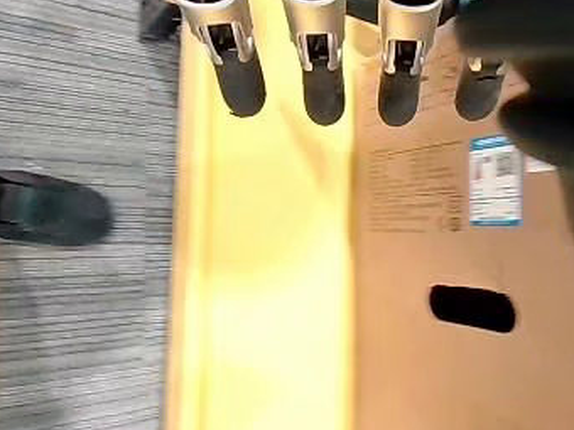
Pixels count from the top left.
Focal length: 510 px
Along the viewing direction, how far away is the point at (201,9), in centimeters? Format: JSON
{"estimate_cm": 12.4}
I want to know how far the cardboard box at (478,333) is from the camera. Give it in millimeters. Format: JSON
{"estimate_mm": 334}
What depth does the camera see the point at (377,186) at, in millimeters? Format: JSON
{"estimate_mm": 440}
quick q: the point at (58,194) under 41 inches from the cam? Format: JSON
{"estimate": true}
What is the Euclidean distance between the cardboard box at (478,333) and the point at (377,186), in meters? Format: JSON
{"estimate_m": 0.159}
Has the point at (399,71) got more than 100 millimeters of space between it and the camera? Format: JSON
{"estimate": true}
